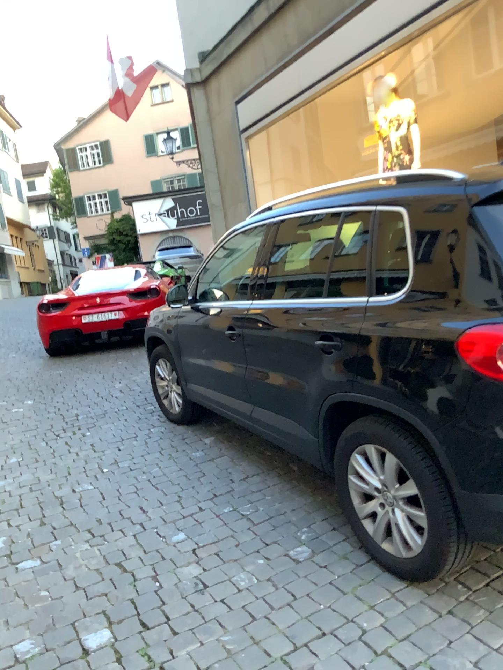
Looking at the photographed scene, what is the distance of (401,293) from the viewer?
2170 millimetres

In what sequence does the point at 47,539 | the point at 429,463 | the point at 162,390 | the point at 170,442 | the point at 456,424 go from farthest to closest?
1. the point at 162,390
2. the point at 170,442
3. the point at 47,539
4. the point at 429,463
5. the point at 456,424

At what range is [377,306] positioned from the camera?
225 cm

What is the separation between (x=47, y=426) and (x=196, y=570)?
2774mm

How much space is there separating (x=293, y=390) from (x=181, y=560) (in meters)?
0.95

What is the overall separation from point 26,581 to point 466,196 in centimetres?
248

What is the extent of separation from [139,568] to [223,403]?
1.24 meters

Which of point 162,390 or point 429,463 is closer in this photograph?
point 429,463

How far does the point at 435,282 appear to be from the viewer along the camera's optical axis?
204cm

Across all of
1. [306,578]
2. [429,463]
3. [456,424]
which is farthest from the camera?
[306,578]

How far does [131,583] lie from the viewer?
242cm

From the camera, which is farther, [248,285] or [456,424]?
[248,285]

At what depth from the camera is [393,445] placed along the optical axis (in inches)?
84.4

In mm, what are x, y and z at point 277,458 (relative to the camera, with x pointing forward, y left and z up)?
(3674, -181, -863)

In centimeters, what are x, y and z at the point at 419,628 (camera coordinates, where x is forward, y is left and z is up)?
(201, -61, -109)

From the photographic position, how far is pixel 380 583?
89.6 inches

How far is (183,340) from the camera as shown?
3.89m

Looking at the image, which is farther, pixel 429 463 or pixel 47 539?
pixel 47 539

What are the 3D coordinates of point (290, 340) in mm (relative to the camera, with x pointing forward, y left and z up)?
(2686, -196, -61)

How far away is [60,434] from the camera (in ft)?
15.0

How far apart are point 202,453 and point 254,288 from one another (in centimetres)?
142

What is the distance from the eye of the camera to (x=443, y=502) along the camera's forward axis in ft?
6.56

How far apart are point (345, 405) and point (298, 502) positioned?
75cm
